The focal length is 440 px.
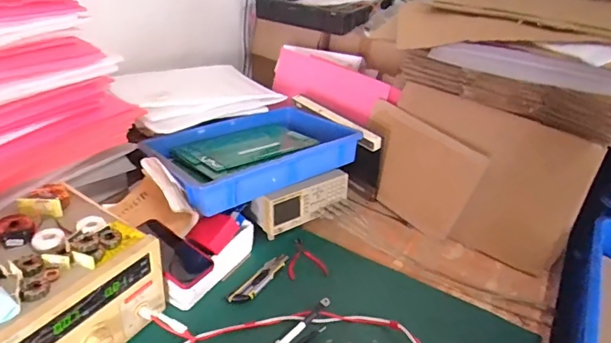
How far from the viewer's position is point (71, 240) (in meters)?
0.618

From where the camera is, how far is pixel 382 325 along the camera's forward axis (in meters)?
0.765

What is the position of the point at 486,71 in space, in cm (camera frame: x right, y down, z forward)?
(39.7, -21.9, 95.9)

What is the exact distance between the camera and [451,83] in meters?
1.030

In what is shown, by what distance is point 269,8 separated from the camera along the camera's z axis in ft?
4.905

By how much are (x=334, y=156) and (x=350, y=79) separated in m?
0.314

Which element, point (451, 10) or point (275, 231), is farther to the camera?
point (451, 10)

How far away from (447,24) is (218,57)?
33.48 inches

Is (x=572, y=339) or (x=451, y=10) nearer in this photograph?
(x=572, y=339)

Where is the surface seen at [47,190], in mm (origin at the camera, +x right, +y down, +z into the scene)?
(-420, 30, 713)

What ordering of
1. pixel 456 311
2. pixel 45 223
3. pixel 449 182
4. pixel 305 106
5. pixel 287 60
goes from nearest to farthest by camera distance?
pixel 45 223, pixel 456 311, pixel 449 182, pixel 305 106, pixel 287 60

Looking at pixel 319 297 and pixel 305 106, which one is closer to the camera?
pixel 319 297

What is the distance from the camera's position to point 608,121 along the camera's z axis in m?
0.841

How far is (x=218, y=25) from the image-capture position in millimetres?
1563

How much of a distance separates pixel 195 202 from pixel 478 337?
56.3cm

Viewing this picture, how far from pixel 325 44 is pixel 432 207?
708 mm

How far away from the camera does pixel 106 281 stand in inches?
24.60

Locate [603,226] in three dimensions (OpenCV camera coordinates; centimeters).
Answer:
(63.6, 11.8, 93.6)

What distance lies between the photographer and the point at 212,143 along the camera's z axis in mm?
1017

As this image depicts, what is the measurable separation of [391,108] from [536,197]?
37.6 centimetres

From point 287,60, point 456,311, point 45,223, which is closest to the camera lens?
point 45,223

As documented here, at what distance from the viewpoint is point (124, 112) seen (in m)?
0.889

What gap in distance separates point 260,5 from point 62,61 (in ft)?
2.983
